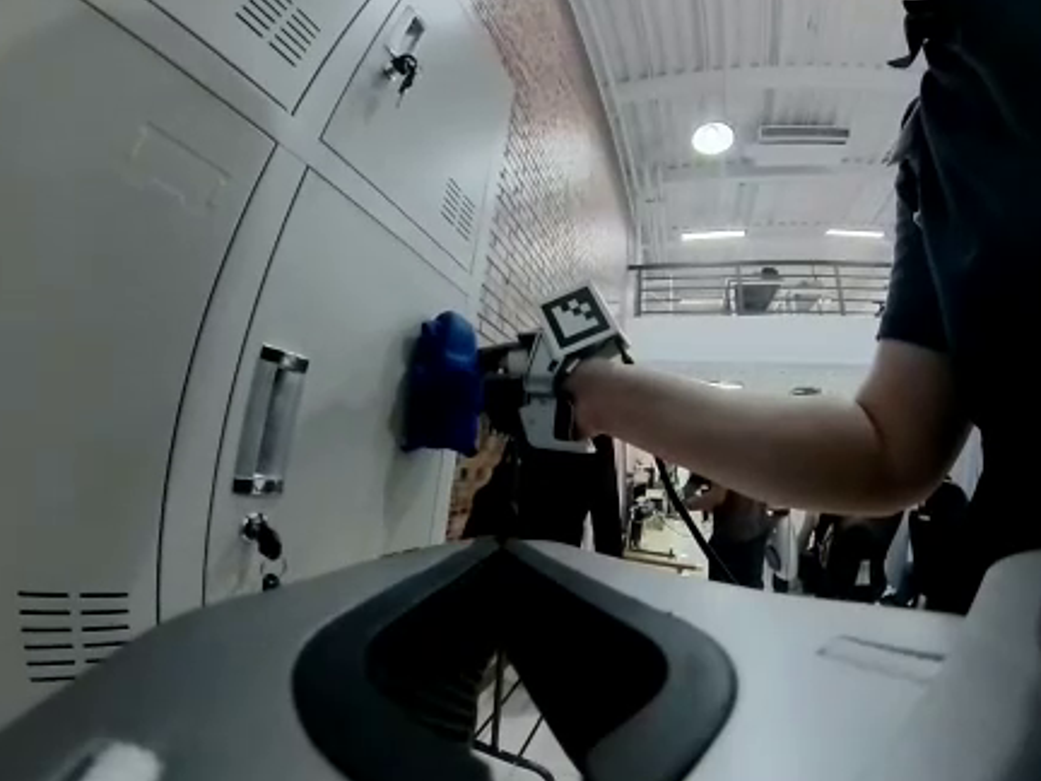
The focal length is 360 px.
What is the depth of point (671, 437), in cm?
30.0
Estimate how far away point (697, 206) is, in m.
4.434
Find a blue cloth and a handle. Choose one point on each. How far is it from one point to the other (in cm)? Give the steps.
Blue cloth: pixel (442, 408), depth ≈ 37.5 cm
Handle: pixel (275, 394), depth ≈ 24.0 cm
Offset in the image plane ≈ 10.5 cm
Depth offset = 37.5 − 24.0 = 13.5 cm
Straight-line distance = √(offset in the image plane² + depth offset²) = √(10.5² + 13.5²) = 17.1 cm
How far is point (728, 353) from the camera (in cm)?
384.4
